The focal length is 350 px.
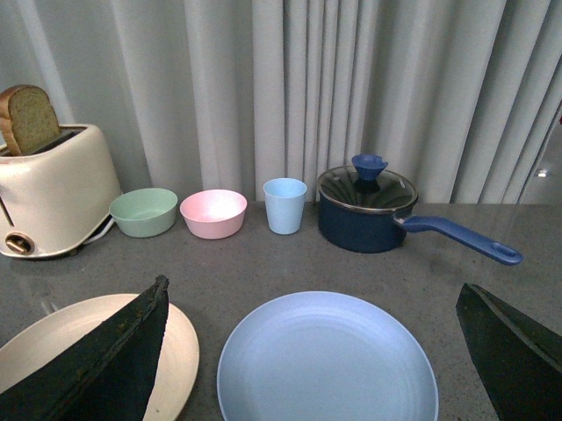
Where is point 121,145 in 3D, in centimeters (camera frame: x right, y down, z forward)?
(-32.1, -14.1, 70.1)

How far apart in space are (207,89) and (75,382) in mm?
597

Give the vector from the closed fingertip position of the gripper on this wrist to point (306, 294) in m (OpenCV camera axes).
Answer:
(0.025, 0.080, 0.351)

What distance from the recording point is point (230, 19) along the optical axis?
0.56 meters

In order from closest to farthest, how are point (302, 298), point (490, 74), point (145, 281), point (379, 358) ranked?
point (379, 358), point (302, 298), point (145, 281), point (490, 74)

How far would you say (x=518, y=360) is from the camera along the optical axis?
7.8 centimetres

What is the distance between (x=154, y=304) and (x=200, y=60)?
568mm

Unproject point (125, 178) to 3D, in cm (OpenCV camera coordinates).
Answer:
(-33.0, -7.7, 73.7)

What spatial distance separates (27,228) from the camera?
50.2 cm

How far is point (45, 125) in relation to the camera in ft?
1.88

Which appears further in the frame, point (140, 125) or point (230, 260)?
point (140, 125)

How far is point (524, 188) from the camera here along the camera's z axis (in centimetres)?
71.9

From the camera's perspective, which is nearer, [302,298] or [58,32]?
[302,298]

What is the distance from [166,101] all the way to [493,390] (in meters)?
0.67

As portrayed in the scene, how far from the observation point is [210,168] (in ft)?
2.25

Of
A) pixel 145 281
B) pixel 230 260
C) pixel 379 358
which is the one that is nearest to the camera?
pixel 379 358

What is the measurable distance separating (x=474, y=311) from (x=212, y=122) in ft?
1.97

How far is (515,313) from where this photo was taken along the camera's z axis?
8.4cm

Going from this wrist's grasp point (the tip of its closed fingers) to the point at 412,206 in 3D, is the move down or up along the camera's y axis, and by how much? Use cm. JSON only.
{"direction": "up", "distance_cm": 3.6}

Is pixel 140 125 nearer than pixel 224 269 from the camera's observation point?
No

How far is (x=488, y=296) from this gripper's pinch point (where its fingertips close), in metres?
0.05

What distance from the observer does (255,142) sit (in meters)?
0.68

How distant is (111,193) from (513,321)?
0.68 meters

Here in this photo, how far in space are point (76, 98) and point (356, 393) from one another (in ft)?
2.15

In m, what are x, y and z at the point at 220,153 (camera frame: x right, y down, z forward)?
(-0.115, -0.118, 0.667)

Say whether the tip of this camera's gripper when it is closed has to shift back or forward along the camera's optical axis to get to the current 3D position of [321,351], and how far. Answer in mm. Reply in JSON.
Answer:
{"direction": "forward", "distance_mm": 302}

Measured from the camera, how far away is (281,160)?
2.227 feet
